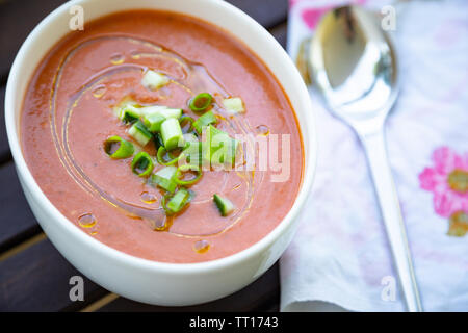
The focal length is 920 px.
> In this picture, how far from the camera is the sliced scallion ring seen at [118, 148]? A rough figure will do.
380 mm.
> What is the depth value of the metal spoon? A rough figure will do.
459 mm.
> Guess how far the red gazpacho soup is from the lens. A rough figure will do.
382 mm.
> How much distance separates the camera from the green onion garnish seen at [172, 133]? A rough figure will do.
378 mm.
> I want to know how far the chopped green onion seen at [219, 147] is from the camera. A rough figure will do.
380 mm.
> how far past the spot at [125, 259] is the spot at [266, 145], depth-wise
A rough figure will do.
54 mm.
> Along the viewing direction, how far away is the spot at [241, 95]? A rough figure will do.
406 mm.
